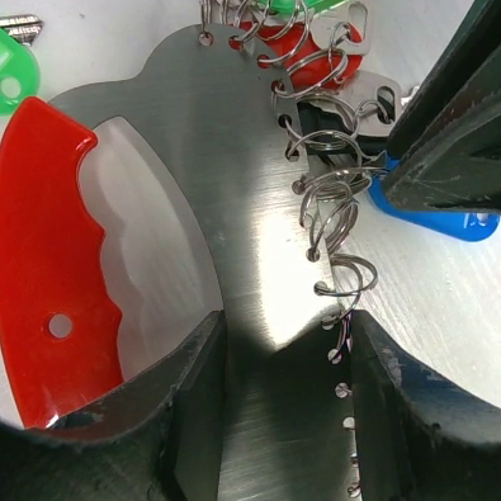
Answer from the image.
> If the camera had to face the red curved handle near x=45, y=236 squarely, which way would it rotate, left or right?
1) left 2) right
1
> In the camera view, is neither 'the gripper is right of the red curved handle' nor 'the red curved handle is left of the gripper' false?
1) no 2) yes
2
